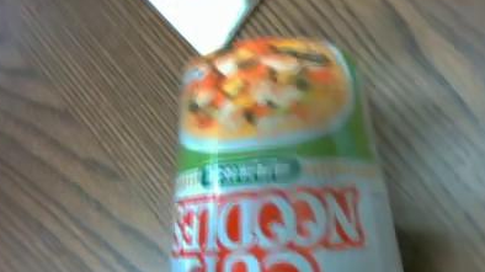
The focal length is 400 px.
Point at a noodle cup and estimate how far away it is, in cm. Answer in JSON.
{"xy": [272, 206], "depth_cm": 11.2}
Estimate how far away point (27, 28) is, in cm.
22.7
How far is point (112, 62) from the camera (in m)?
0.21
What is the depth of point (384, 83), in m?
0.18
